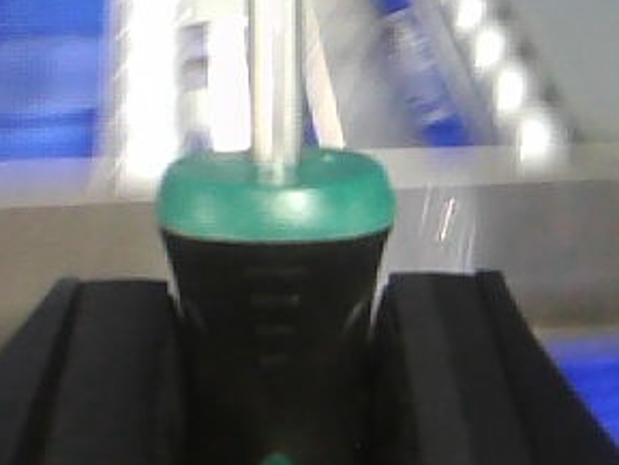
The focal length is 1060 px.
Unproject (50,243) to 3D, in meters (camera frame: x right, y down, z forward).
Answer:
(-0.090, 0.004, 0.369)

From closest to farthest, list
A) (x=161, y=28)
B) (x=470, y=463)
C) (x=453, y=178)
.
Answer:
(x=470, y=463)
(x=453, y=178)
(x=161, y=28)

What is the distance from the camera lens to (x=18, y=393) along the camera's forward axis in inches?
3.58

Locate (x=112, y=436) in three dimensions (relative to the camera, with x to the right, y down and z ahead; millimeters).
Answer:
(-16, 17, 90)

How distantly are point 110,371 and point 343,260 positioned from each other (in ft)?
0.078

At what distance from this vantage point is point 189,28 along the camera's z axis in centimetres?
50.8

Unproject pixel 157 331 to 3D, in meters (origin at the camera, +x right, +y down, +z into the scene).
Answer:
(-0.015, 0.009, 0.103)

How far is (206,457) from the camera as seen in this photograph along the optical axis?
10.5 cm

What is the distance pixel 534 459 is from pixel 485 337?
0.017 metres

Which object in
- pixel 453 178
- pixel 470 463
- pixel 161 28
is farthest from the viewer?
pixel 161 28

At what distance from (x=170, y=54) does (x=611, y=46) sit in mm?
206

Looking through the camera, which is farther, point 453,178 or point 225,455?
point 453,178

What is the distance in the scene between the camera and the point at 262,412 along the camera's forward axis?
4.04 inches

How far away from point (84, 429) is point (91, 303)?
0.062ft

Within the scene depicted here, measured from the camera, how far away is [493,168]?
38.6cm

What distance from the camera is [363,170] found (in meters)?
0.107

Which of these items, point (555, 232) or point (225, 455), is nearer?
point (225, 455)

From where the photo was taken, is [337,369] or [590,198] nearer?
[337,369]

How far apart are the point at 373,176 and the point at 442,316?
1.5 cm

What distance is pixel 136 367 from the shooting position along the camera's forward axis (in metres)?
0.098

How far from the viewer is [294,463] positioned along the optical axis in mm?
103

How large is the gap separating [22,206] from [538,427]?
29.2 centimetres

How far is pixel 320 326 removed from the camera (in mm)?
103
